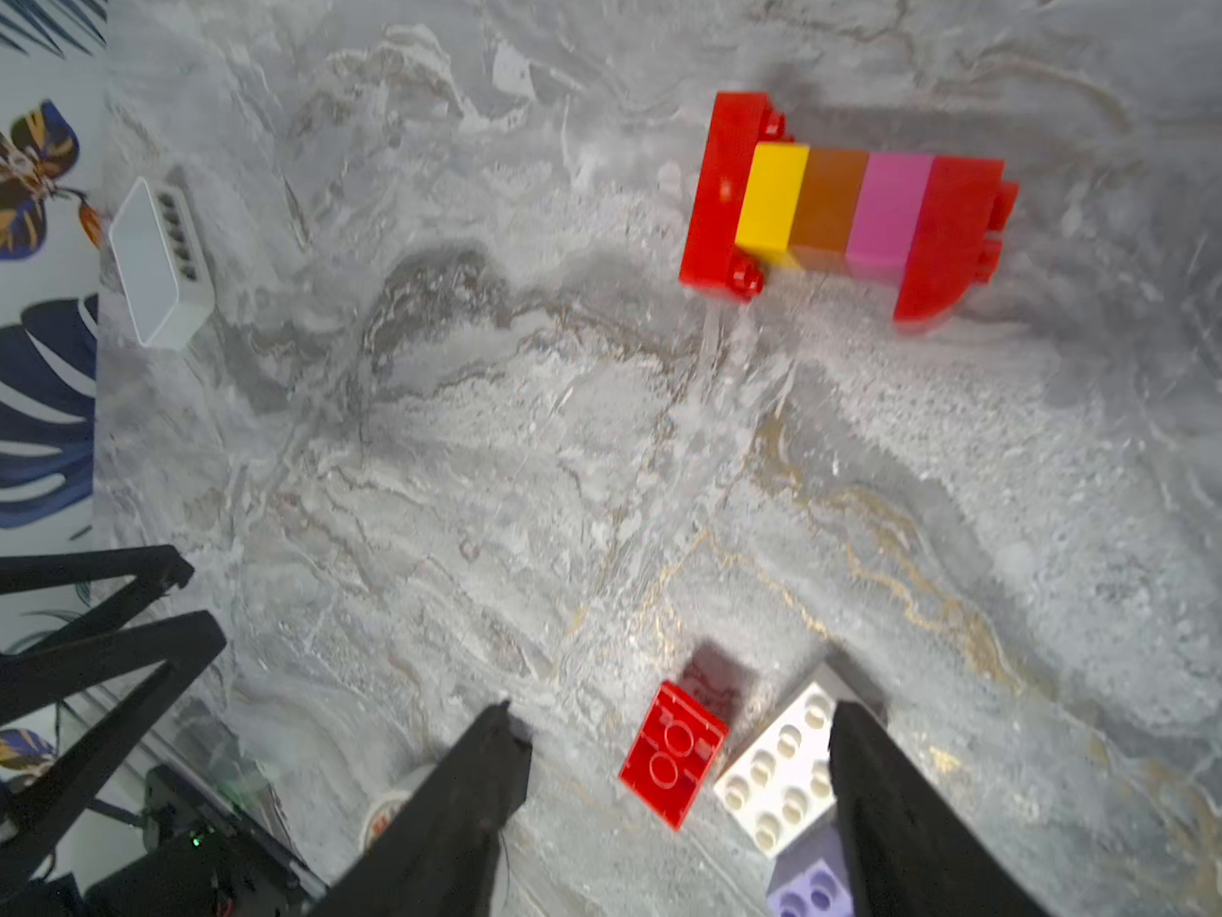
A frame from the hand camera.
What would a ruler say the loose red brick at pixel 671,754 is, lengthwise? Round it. Approx. 5 cm
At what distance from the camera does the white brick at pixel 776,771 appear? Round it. Approx. 20 cm
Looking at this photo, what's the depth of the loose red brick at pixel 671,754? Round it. Approx. 22 cm
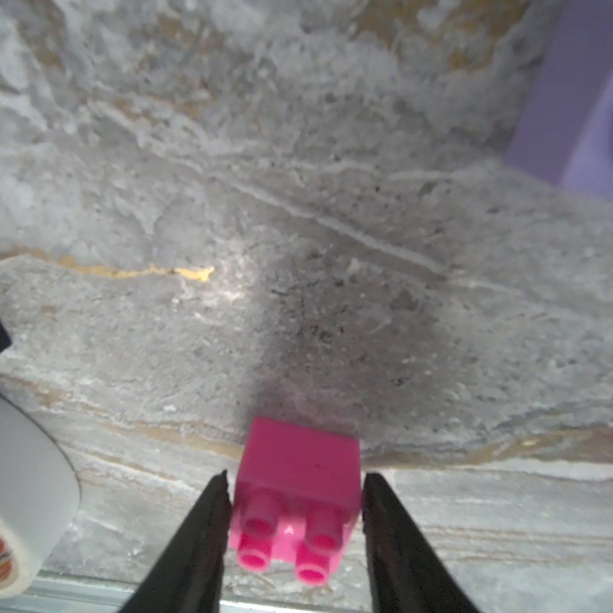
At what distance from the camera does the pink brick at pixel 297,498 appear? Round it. Approx. 8 cm
